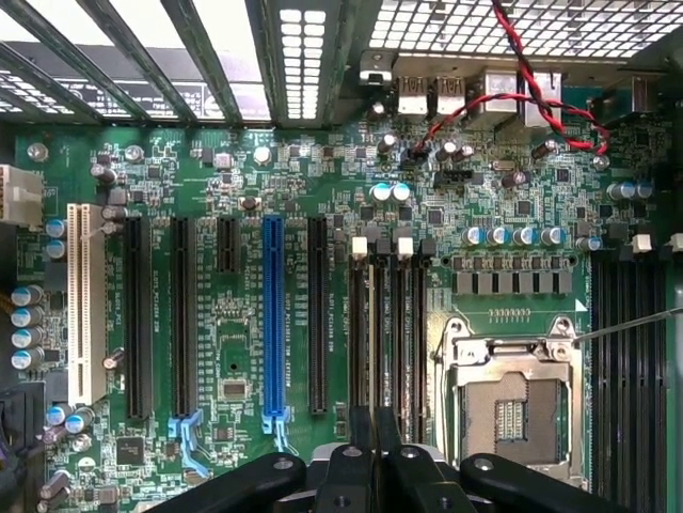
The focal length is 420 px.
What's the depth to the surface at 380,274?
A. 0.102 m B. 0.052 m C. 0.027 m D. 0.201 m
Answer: D
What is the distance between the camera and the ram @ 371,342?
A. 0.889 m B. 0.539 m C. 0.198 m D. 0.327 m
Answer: C
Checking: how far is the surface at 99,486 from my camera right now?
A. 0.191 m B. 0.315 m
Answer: A
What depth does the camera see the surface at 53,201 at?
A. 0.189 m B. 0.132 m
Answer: A
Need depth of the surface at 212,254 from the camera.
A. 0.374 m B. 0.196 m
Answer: B
